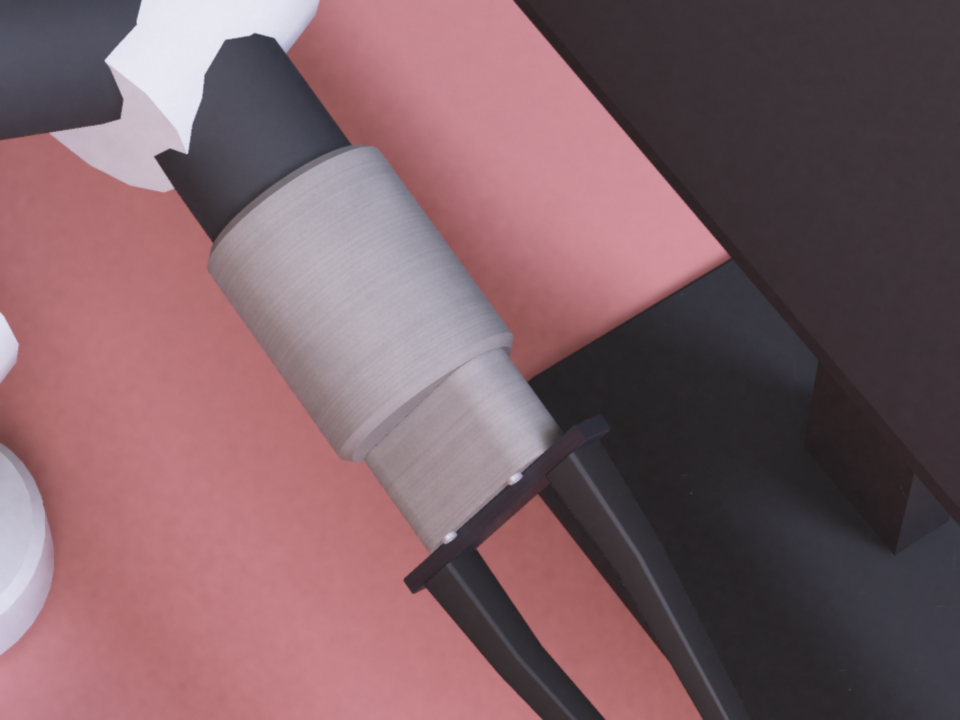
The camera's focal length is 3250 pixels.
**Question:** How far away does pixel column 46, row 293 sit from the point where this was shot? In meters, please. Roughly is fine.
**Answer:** 1.26

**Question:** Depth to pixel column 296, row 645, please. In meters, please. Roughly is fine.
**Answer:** 1.18

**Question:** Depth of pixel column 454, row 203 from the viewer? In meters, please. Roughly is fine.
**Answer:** 1.28

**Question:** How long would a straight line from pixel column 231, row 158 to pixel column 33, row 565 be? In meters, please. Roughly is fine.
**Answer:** 0.23

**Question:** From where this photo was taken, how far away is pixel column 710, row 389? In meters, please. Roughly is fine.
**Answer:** 1.22

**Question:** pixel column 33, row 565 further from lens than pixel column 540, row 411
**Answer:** yes

